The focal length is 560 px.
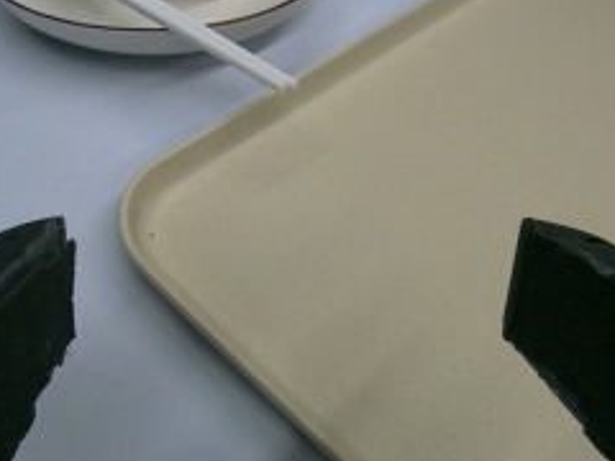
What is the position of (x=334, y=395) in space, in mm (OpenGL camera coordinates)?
(7, -49, -169)

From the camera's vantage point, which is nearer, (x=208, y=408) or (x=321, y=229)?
(x=208, y=408)

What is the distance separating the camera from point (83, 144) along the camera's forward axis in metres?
0.227

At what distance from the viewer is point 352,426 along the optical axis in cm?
16.3

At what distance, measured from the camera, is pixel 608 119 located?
274 millimetres

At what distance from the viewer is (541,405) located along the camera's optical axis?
17.7 cm

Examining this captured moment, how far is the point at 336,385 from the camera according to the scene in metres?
0.171

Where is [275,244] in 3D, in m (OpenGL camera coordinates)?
(-0.012, -0.005, -0.202)

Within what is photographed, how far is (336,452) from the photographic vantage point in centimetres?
14.9

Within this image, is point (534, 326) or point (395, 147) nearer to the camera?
point (534, 326)

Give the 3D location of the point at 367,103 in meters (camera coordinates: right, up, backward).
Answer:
(0.027, 0.059, -0.261)

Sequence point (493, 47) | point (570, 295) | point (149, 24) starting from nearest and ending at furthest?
point (570, 295)
point (149, 24)
point (493, 47)

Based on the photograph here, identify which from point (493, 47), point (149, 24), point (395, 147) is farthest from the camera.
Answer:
point (493, 47)

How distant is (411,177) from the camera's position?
9.19 inches

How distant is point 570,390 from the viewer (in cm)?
8.8

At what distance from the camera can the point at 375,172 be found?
23.2cm

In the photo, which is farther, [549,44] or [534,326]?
[549,44]

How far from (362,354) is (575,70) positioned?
0.206 meters

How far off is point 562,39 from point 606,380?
0.925 feet

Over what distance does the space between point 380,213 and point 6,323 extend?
0.543 ft

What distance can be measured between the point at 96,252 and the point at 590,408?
15.9 centimetres

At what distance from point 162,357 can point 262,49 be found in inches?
6.92

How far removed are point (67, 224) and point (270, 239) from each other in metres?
0.076
